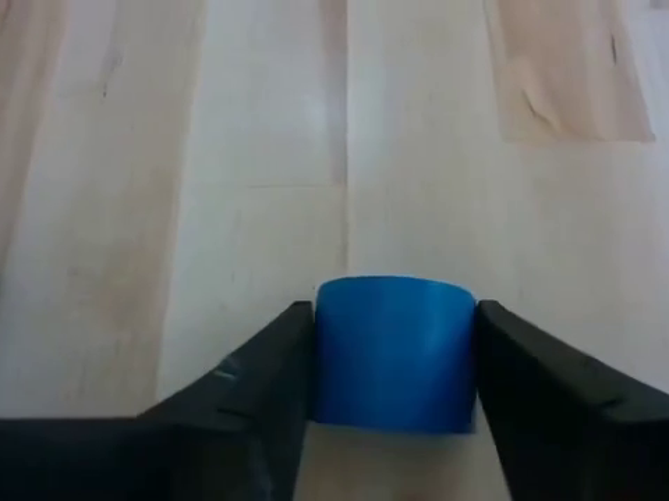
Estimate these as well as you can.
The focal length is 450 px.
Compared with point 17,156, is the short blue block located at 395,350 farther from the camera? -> no
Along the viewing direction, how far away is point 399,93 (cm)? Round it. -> Roughly 11 centimetres from the viewpoint.
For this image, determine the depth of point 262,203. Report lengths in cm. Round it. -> Looks like 11 centimetres.
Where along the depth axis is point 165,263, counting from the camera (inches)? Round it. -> Depth: 4 inches.
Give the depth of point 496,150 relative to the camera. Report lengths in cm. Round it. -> Depth: 11 centimetres.
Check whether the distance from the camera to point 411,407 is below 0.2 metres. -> yes
